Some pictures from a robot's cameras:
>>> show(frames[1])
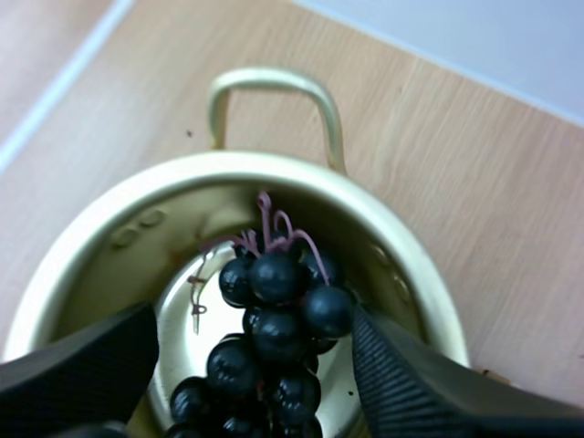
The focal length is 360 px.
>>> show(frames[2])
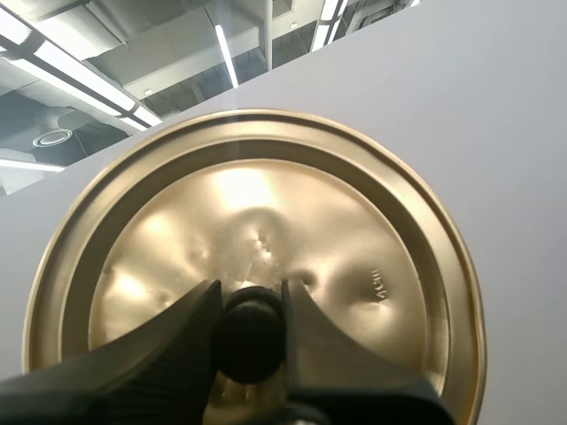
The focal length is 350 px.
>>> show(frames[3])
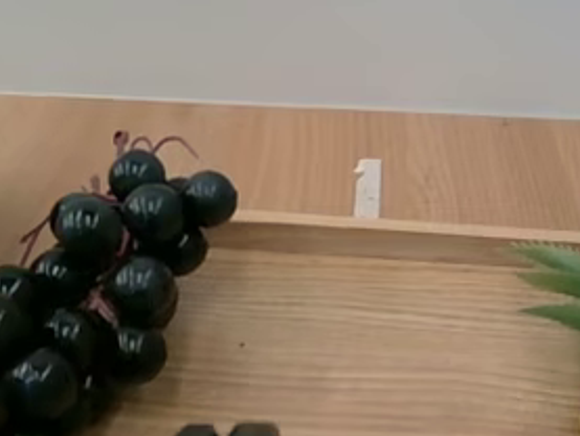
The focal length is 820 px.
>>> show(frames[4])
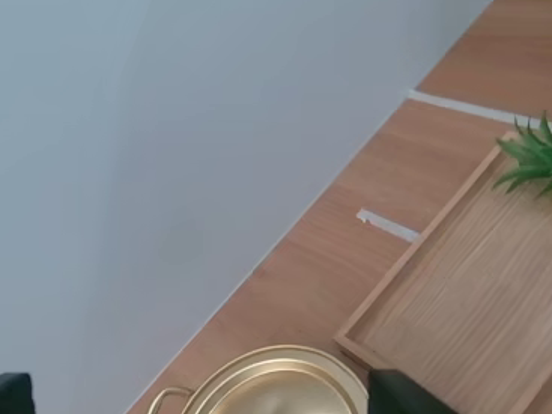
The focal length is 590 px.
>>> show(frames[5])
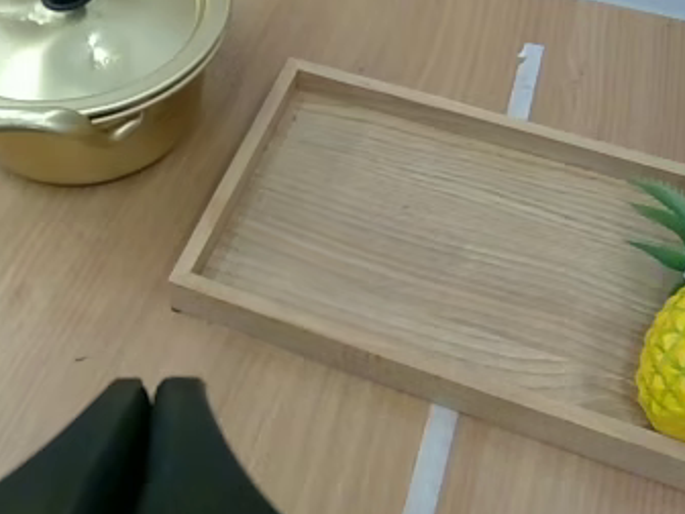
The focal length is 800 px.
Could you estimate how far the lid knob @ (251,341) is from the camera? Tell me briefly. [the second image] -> About 115mm.
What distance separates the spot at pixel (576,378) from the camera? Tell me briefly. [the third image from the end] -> The camera is 290mm from the spot at pixel (576,378).
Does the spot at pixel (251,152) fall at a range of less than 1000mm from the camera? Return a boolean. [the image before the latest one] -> True
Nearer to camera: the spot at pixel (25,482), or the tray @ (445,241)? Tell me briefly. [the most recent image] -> That's the spot at pixel (25,482).
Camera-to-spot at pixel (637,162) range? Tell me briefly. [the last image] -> About 418mm.
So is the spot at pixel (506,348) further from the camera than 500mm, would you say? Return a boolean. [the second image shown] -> False
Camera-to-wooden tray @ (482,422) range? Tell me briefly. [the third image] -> Depth: 274mm.
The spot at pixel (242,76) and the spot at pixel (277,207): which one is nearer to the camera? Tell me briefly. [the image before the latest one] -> I'd say the spot at pixel (242,76).
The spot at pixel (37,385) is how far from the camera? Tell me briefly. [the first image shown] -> 65mm.
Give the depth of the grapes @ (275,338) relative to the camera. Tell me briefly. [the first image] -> Estimated at 130mm.
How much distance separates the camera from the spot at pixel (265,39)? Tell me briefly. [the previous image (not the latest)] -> 534mm from the camera.
